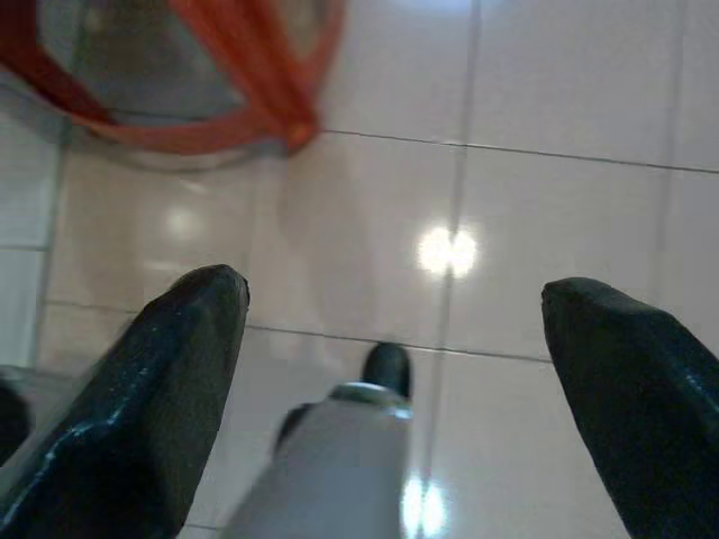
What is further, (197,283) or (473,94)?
(473,94)

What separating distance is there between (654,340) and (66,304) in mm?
760

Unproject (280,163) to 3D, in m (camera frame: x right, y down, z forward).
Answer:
(-0.111, -0.145, 0.656)

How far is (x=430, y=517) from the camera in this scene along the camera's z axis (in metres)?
0.612

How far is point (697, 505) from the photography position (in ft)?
0.191

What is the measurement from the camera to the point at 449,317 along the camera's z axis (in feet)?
2.092

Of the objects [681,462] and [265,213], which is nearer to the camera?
[681,462]

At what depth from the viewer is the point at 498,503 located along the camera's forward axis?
0.615m

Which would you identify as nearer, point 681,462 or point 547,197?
point 681,462

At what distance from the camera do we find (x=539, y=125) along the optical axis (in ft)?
2.121

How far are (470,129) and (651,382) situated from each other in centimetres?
62.8

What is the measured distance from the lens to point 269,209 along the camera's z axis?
2.149ft

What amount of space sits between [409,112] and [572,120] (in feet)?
0.761

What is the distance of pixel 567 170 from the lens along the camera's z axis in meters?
0.643

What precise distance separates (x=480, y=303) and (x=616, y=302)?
579mm

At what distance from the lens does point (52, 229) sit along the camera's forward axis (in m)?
0.674

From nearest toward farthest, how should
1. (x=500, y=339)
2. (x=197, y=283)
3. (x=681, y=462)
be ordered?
(x=681, y=462), (x=197, y=283), (x=500, y=339)

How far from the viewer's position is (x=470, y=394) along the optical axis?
626 mm

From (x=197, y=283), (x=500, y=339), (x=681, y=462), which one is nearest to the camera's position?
(x=681, y=462)

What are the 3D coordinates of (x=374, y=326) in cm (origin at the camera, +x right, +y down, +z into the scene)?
(2.4, 8.7, 63.9)

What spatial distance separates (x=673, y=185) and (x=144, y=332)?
752mm

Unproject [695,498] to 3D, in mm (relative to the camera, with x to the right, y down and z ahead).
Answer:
(44, 30, 59)

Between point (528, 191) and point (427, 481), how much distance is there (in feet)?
1.393
